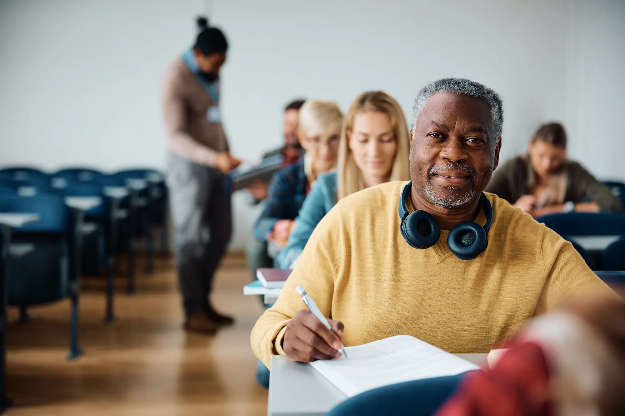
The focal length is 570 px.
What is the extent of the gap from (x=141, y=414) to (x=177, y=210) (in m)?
1.60

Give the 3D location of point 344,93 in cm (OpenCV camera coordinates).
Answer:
(38, -136, 674)

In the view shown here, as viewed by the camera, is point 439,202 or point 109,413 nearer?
point 439,202

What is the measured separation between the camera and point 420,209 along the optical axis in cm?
116

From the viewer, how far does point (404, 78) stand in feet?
22.2

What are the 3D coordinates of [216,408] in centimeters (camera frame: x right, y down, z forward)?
(-42, 88, 249)

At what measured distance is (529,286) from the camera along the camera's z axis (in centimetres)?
114

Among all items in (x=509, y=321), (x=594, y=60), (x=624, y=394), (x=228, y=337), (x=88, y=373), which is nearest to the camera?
(x=624, y=394)

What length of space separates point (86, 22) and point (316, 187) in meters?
5.65

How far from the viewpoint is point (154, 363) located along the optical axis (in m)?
3.07

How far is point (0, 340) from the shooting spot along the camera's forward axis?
95.5 inches

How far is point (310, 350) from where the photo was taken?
931 millimetres

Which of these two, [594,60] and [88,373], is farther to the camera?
[594,60]

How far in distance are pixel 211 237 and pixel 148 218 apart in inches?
77.8

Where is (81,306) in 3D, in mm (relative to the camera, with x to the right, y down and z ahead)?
(-1730, 738, 4250)

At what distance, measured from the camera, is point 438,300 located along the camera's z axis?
1122mm

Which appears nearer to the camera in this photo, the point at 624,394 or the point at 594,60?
the point at 624,394

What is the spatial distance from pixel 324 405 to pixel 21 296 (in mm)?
2486

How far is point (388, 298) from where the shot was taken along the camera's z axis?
1.13 m

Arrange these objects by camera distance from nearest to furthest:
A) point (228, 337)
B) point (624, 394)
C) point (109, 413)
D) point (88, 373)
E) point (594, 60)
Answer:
1. point (624, 394)
2. point (109, 413)
3. point (88, 373)
4. point (228, 337)
5. point (594, 60)

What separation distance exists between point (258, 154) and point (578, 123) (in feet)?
12.2

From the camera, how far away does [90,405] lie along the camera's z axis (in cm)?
250

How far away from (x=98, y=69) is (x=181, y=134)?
3.67 m
